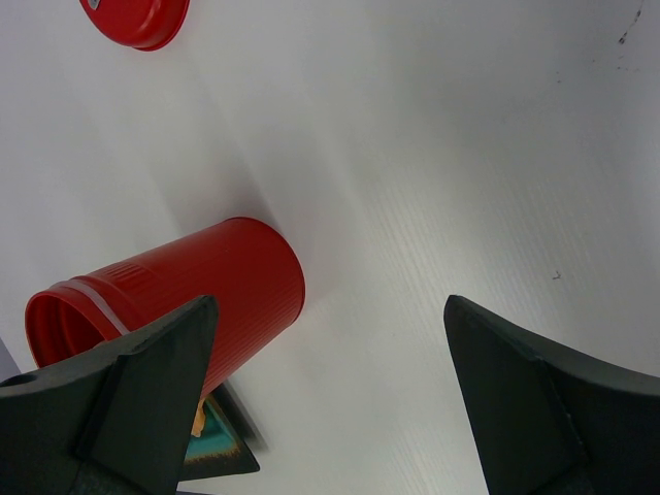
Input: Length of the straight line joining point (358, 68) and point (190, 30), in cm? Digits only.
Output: 14.0
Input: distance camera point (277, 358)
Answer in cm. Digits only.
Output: 36.7
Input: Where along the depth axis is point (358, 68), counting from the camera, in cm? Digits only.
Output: 24.4
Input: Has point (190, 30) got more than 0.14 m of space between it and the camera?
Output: yes
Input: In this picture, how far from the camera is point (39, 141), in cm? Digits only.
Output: 43.5
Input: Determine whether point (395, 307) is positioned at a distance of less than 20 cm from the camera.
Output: no
